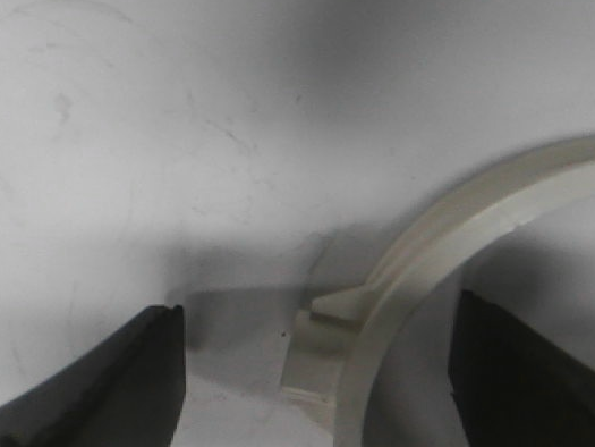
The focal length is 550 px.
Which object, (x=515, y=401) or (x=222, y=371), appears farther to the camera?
(x=222, y=371)

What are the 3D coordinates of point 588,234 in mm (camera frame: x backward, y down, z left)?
(-119, 2, -63)

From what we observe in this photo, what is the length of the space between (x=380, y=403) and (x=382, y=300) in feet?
0.109

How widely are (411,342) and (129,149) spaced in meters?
0.077

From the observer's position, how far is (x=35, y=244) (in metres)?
0.130

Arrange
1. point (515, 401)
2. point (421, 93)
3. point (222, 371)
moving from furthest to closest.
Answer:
point (222, 371) > point (421, 93) > point (515, 401)

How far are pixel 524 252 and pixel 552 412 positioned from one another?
0.046 meters

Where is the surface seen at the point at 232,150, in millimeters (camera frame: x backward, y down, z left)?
(-121, -16, 14)

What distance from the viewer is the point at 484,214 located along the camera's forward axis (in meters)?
0.107

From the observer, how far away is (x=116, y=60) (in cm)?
11.8

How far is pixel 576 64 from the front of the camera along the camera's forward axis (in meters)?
0.111

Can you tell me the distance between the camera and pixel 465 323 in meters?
0.114

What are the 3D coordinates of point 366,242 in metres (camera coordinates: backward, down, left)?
(-0.123, 0.004, -0.015)

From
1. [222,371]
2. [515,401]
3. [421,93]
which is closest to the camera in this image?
[515,401]

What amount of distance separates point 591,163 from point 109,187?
10.0 centimetres

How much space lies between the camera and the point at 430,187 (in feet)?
0.390

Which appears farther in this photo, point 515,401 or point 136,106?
point 136,106

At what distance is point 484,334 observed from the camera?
0.105 metres

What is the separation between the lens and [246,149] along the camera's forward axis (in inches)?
4.74

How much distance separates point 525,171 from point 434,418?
62 millimetres

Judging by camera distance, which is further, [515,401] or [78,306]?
[78,306]

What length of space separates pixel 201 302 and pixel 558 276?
0.265 ft

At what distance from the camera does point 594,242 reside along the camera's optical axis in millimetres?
120
